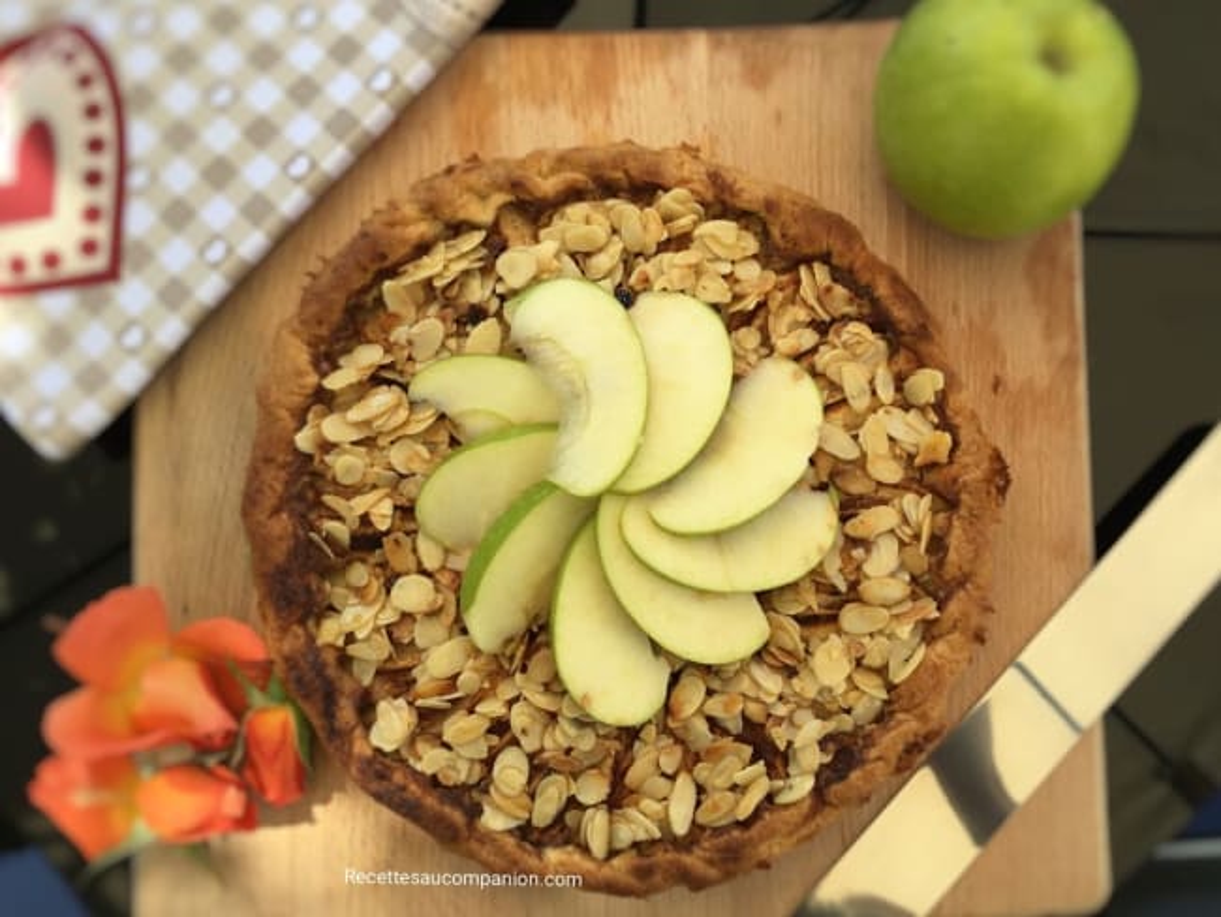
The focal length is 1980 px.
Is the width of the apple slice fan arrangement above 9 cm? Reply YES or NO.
YES.
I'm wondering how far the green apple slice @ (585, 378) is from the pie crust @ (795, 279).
9.4 cm.
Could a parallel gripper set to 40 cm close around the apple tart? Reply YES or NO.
YES.
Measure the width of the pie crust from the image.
24.7 cm.
